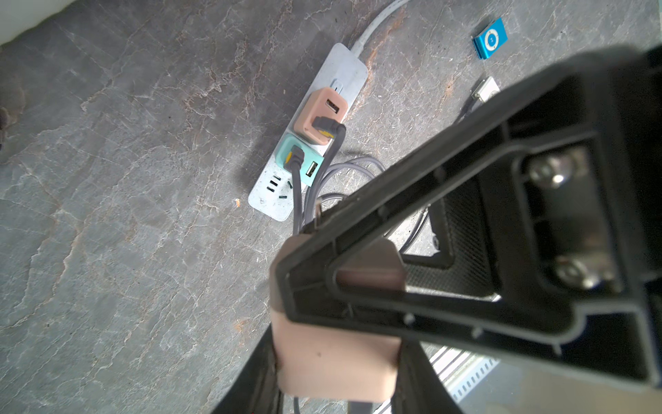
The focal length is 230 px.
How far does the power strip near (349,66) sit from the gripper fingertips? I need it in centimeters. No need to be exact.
Approximately 22 centimeters.

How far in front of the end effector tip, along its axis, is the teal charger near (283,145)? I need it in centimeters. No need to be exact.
Approximately 13 centimeters.

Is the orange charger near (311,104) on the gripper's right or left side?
Left.

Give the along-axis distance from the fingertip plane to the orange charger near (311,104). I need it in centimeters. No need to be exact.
Approximately 14 centimeters.

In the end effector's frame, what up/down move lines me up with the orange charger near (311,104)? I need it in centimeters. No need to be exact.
Up: 7 centimeters.

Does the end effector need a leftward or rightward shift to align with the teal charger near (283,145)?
Left.

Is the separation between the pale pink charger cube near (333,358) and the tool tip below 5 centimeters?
Yes.

